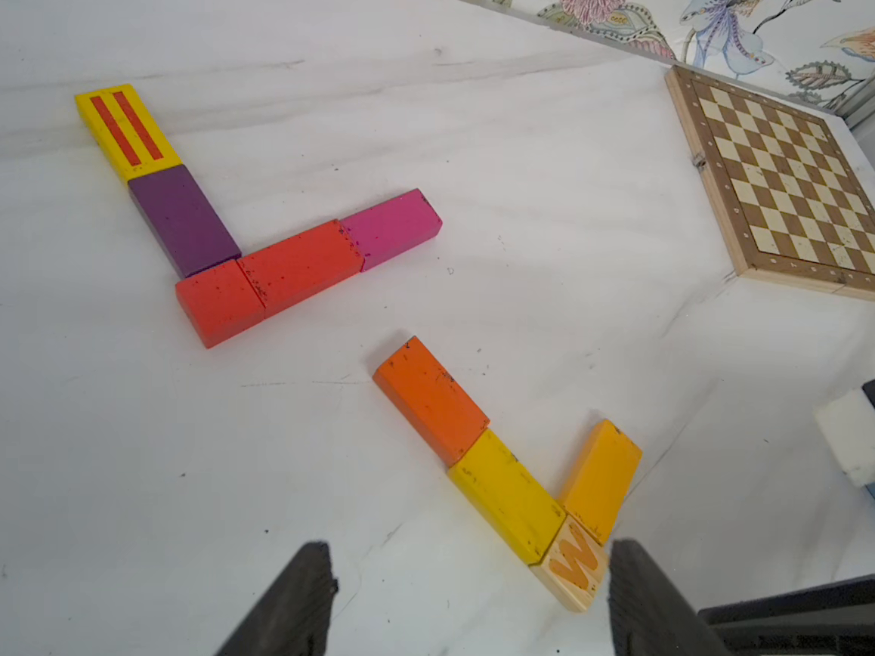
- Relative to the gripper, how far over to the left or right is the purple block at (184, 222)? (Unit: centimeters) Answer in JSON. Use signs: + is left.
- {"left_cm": 14.5}
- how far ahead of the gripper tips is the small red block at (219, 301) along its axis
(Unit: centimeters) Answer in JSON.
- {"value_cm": 15.2}
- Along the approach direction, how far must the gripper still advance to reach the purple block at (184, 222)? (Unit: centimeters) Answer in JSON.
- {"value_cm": 18.0}
